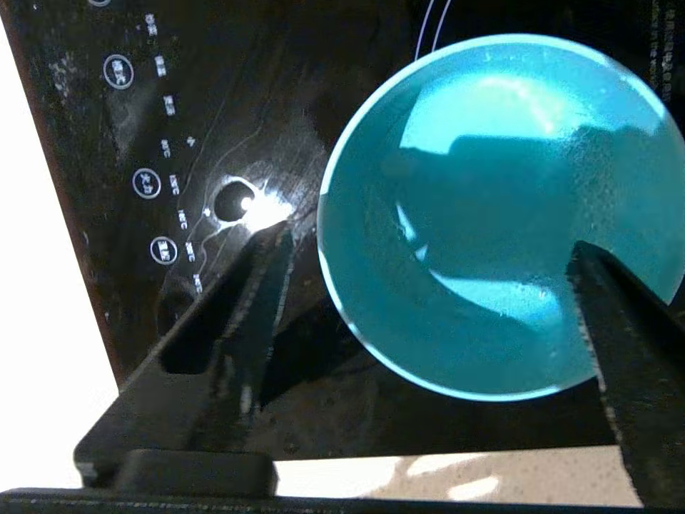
Prompt: What's the camera depth reading for the black cooktop at pixel 214,108? Roughly is fine. Don't use digits.
Response: nineteen centimetres

Prompt: Quick one: point 70,348 nearer the lens than point 111,57? True or false?
Response: false

Prompt: Can the camera see the light blue bowl right now? True or false?
Response: true

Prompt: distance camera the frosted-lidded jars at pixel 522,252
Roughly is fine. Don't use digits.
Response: no frosted-lidded jars visible

